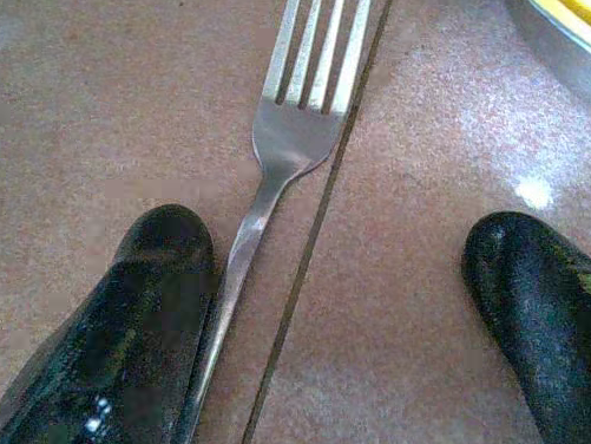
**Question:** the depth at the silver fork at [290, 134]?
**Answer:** 11.6 centimeters

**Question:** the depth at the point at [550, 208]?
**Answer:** 10.5 centimeters

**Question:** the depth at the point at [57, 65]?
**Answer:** 13.1 centimeters

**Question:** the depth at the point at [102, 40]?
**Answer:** 13.4 centimeters

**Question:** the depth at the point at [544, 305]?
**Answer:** 7.5 centimeters

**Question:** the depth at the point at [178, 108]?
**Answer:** 12.3 centimeters

